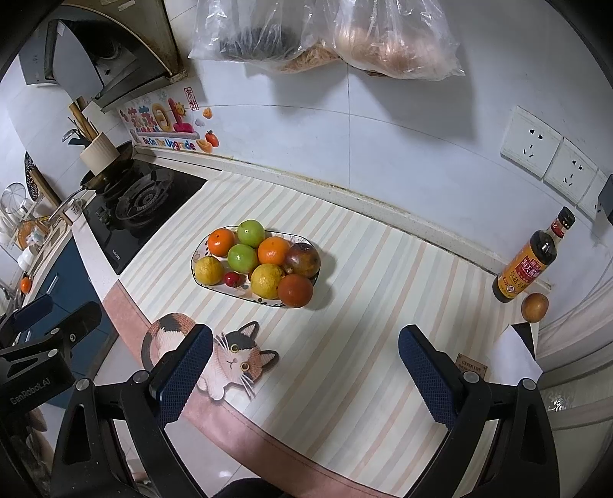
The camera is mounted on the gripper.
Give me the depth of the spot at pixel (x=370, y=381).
Roughly 335 mm.
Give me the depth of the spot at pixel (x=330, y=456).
Roughly 271 mm.
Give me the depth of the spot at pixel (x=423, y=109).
Roughly 272 mm.
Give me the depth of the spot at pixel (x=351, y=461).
Roughly 262 mm.
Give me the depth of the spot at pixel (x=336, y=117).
Roughly 373 mm.
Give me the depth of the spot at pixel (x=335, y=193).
Roughly 522 mm.
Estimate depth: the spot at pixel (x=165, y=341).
401 mm, roughly.
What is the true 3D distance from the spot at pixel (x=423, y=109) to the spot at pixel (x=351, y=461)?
About 550 mm apart.
